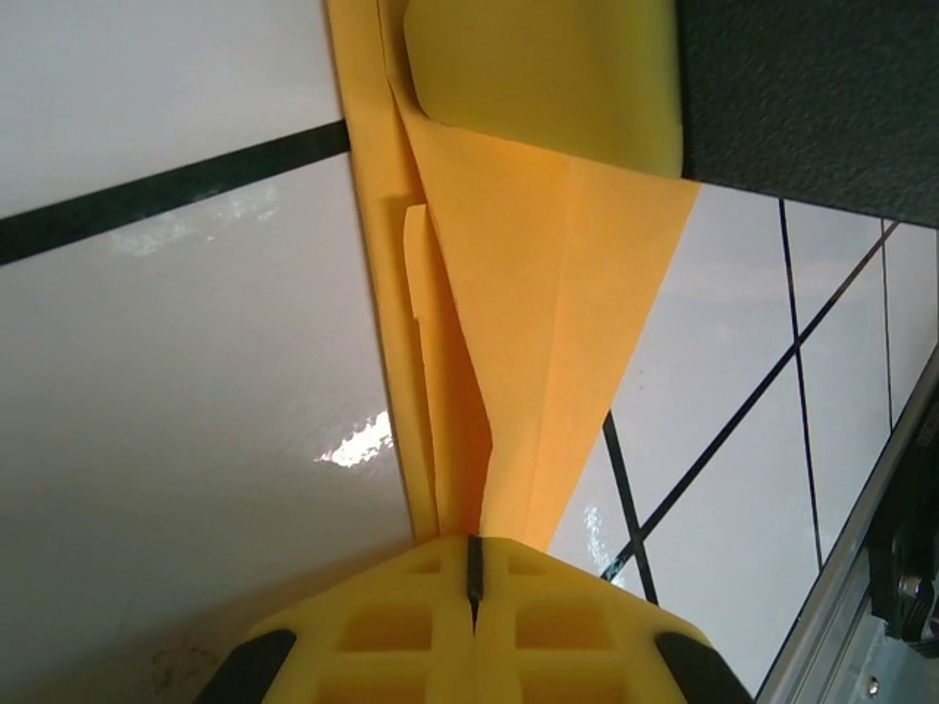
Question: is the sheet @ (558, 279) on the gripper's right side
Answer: yep

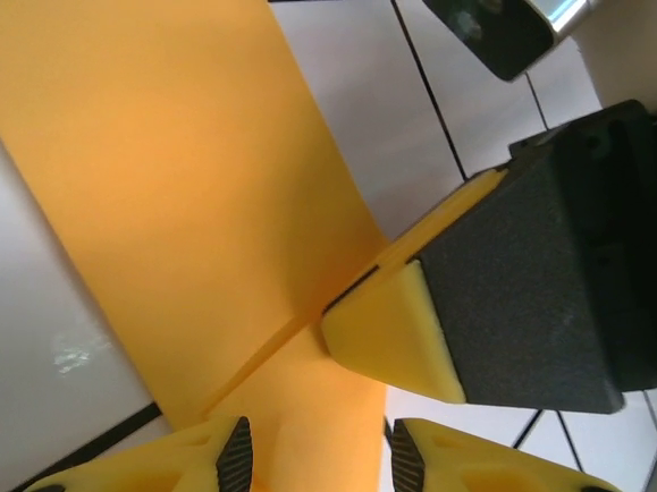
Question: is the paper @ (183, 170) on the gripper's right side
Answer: nope

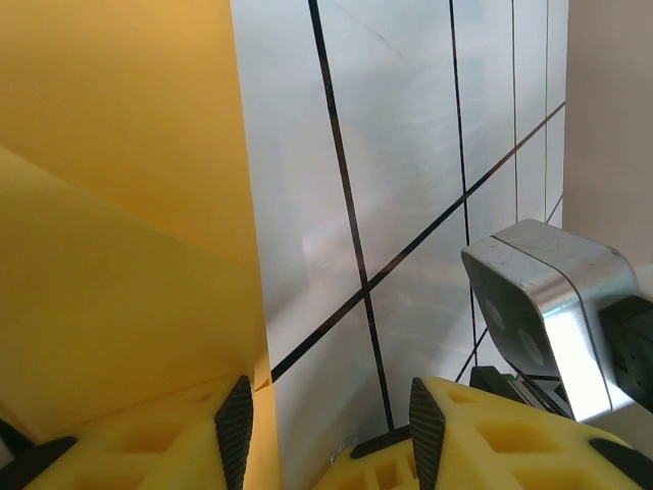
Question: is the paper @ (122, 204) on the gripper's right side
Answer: nope

